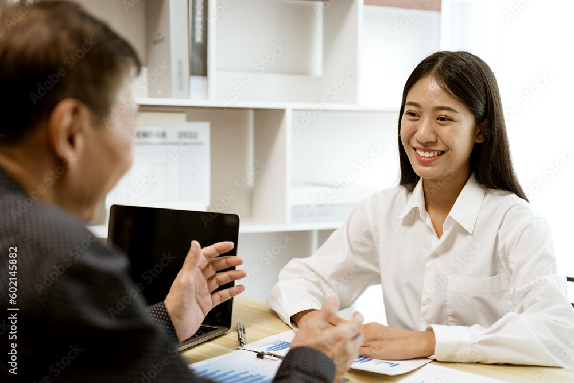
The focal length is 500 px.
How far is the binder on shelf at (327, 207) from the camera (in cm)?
198.2
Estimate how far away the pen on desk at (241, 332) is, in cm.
121.3
